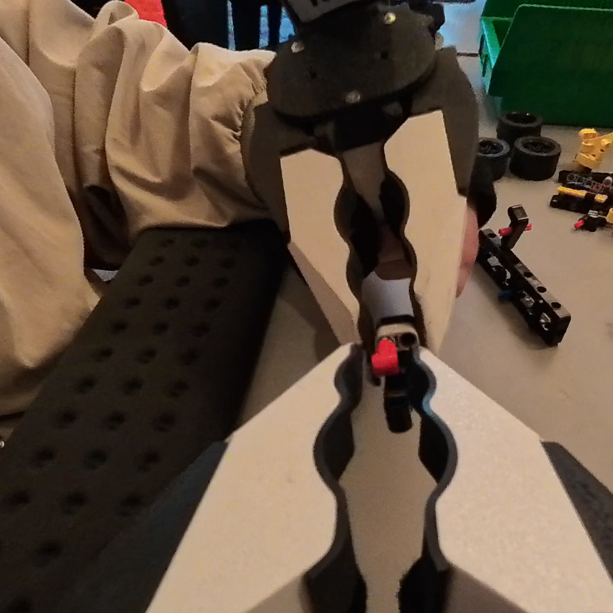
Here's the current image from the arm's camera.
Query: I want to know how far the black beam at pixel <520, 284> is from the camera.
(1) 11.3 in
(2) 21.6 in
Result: 1
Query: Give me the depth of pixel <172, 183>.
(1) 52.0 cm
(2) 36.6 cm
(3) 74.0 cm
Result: 2
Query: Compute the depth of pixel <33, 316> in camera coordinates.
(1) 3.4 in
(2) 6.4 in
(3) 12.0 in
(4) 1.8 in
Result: 3
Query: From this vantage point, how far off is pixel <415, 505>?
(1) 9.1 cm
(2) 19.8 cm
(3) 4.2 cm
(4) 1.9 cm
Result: 2
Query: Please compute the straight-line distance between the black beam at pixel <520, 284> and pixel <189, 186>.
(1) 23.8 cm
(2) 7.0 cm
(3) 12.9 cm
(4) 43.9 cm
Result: 1
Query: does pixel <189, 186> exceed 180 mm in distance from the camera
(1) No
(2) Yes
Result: 2
